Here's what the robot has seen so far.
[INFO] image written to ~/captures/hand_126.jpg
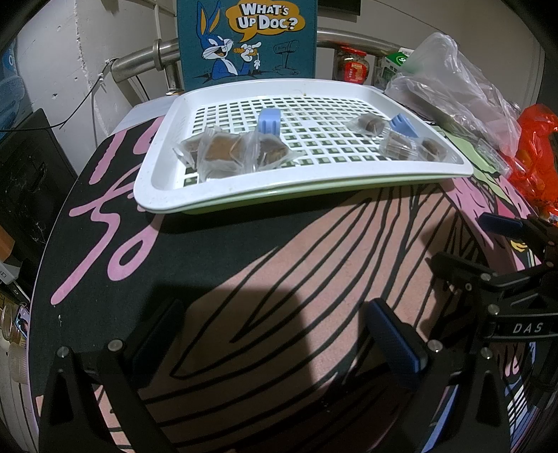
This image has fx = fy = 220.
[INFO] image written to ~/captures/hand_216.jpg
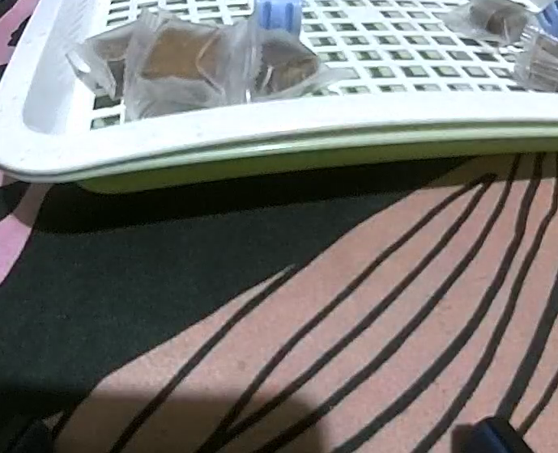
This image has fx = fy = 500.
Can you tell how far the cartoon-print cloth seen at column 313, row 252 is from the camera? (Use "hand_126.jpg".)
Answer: 5.3 inches
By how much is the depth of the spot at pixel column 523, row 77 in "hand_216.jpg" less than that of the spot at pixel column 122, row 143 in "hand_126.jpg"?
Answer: 1.5 inches
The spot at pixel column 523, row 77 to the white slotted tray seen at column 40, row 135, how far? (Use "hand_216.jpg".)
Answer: 7.6 inches
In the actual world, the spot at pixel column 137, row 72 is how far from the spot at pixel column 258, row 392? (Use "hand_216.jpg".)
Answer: 4.1 inches
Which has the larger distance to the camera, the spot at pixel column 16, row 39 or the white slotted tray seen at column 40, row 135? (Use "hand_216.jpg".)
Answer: The spot at pixel column 16, row 39
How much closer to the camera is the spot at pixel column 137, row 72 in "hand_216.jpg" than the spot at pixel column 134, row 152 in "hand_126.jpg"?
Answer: 2.6 inches
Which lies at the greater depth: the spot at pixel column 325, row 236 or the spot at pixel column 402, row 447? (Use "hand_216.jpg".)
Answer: The spot at pixel column 325, row 236
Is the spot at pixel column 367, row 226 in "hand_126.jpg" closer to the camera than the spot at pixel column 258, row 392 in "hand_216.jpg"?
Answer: Nope
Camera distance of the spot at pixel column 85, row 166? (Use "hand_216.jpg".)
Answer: 4.8 inches
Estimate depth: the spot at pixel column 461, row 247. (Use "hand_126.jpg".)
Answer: 5.4 inches
